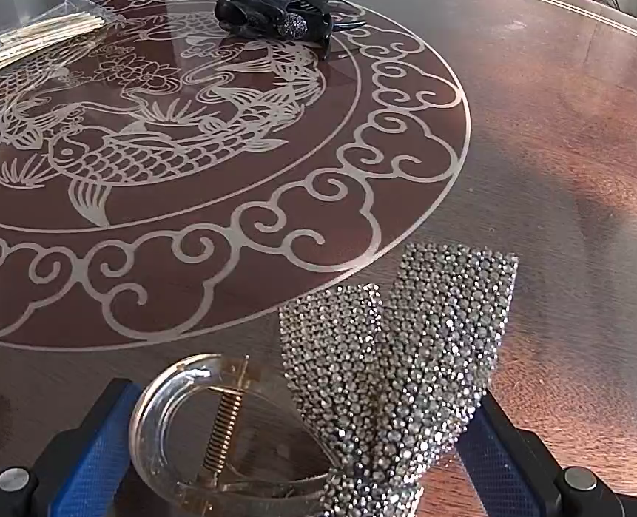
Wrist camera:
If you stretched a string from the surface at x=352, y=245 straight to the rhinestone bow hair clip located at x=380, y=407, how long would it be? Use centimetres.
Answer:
8.5
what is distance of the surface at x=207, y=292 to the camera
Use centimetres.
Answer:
13.9
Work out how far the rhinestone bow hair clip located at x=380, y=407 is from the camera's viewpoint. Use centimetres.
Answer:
7.2
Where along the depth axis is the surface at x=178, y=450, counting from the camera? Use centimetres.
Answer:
10.8
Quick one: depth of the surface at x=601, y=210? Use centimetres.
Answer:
17.0
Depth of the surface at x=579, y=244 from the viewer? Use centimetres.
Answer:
15.7
